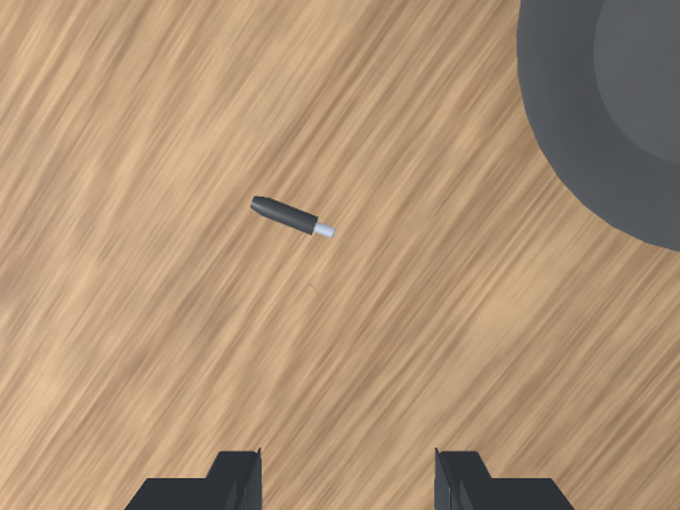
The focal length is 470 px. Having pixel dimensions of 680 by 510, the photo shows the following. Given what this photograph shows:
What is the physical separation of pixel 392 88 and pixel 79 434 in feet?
0.862

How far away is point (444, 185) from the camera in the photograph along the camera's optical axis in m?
0.250

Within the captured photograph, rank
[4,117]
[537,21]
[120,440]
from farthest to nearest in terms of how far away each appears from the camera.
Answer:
1. [120,440]
2. [4,117]
3. [537,21]

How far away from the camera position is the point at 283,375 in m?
0.264

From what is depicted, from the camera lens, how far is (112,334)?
0.263 m

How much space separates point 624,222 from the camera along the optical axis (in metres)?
0.231

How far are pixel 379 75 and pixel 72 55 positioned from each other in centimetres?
16.0

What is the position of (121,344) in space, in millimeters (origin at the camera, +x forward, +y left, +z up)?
(263, 123, -51)

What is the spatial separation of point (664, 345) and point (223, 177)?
0.260 m

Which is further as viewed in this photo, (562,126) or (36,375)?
(36,375)

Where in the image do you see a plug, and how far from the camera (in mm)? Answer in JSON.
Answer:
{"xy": [290, 217], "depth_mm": 242}

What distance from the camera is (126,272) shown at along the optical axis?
0.847 ft

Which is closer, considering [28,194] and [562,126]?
[562,126]

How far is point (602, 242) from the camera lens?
25.3 cm

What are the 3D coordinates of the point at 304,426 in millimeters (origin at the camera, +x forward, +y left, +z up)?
(268, 20, -99)

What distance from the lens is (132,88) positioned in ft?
0.805

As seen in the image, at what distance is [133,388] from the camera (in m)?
0.267

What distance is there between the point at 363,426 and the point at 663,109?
0.232 metres
